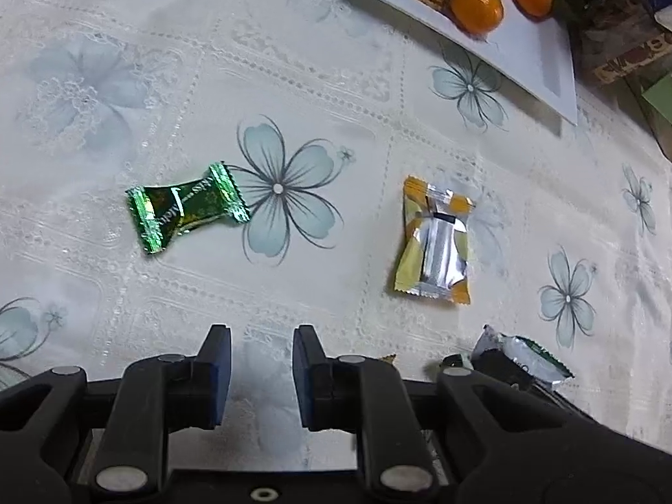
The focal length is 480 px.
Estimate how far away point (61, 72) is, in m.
0.24
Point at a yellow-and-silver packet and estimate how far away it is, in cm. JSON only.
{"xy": [435, 241], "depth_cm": 27.2}
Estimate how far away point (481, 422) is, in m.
0.07
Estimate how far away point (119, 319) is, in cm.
22.4
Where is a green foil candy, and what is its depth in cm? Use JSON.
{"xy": [188, 208], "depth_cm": 23.1}
